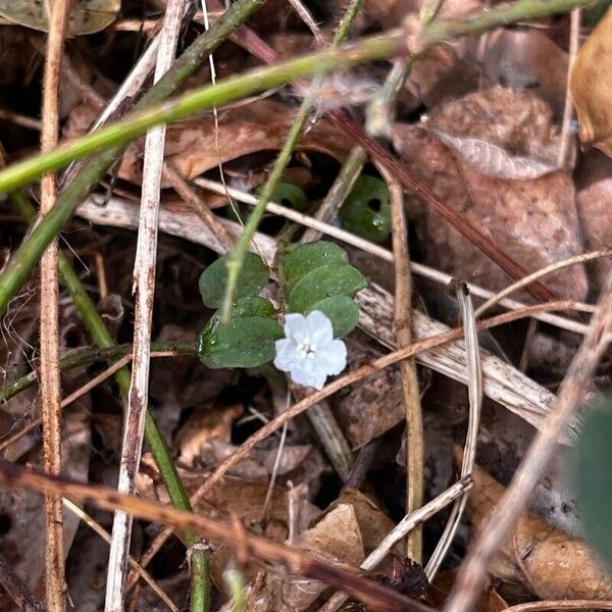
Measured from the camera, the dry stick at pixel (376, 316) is 203 millimetres away.
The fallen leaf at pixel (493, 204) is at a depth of 215 millimetres.
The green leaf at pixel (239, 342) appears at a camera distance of 189 millimetres.
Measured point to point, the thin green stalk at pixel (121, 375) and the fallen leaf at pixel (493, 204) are 67 millimetres apart.
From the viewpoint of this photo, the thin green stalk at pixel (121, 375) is 197 millimetres away.
